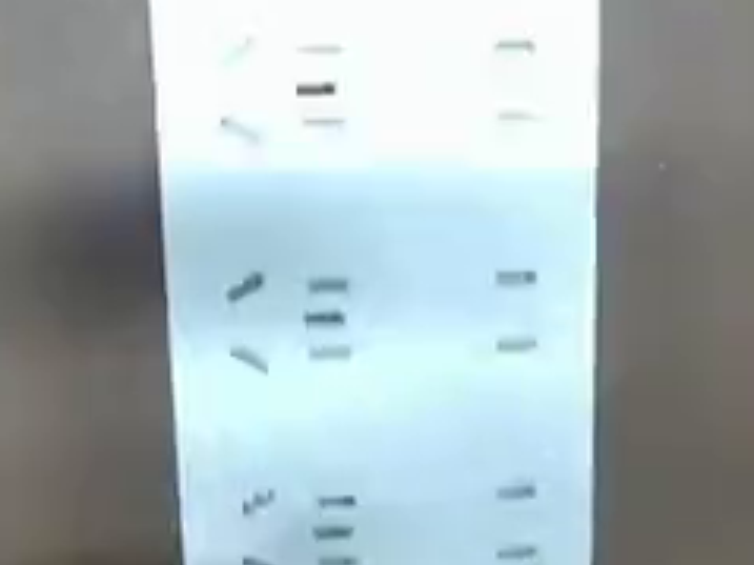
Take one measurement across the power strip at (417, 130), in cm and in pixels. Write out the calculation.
Actual size ≈ 7.8 cm
Opposite edges: (159, 130), (594, 130)
Size in the image = 594 - 159 = 435 px
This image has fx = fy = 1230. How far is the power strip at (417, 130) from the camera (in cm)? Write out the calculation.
Depth = focal length · actual size / size in the image = 1230 · 7.8 / 435 = 22.1 cm
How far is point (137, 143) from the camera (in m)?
0.236
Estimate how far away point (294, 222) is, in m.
0.220
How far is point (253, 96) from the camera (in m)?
0.215
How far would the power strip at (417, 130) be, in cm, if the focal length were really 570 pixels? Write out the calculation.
Depth = focal length · actual size / size in the image = 570 · 7.8 / 435 = 10.2 cm
